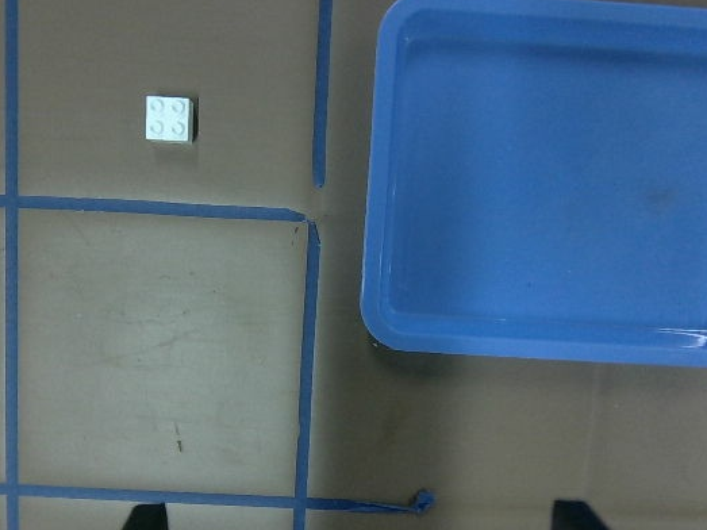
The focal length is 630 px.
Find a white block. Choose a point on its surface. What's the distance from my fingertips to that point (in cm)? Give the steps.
Where the fingertips would meet: at (363, 508), depth: about 16.0 cm
White block: at (168, 112), depth: about 47.2 cm
Forward = object depth - fingertip depth = 47.2 - 16.0 = 31.2 cm
Right of the fingertips: about -12.2 cm
Down from the fingertips: about -18.6 cm
Straight-line distance = sqrt(forward^2 + right^2 + down^2) = sqrt(31.2^2 + (-12.2)^2 + (-18.6)^2) = 38.3 cm
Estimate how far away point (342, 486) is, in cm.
52.7
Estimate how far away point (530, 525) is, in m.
0.533
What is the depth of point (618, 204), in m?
0.501
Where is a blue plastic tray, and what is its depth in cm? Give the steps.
Pixel: (556, 185)
Edges: (550, 356), (570, 0)
Apparent span = sqrt((570 - 550)^2 + (356 - 0)^2) = 357 px
Physical span: about 26.3 cm
Depth = focal length * physical span / apparent span = 630 * 26.3 / 357 = 46.4 cm
